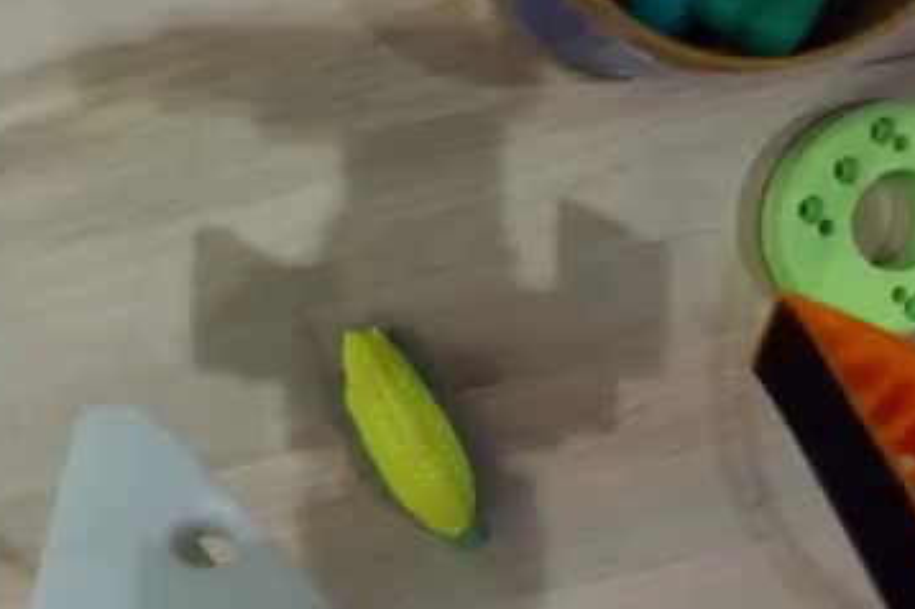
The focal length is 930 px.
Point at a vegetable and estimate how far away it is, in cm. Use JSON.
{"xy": [412, 428], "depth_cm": 34.6}
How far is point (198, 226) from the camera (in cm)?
36.8
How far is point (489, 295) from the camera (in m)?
0.372
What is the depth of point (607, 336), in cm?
37.4
